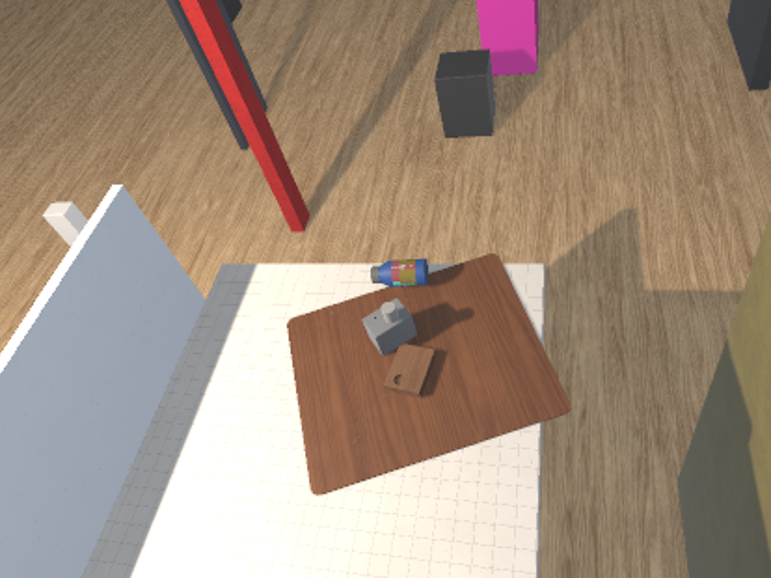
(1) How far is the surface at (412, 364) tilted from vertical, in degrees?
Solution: 90°
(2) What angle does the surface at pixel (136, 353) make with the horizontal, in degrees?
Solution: 90°
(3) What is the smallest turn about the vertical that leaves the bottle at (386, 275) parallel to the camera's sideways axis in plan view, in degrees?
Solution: 6°
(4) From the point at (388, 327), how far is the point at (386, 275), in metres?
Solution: 0.117 m
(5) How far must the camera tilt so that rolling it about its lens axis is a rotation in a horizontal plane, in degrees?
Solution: 40°
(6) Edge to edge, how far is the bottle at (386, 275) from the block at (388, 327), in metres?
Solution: 0.052 m
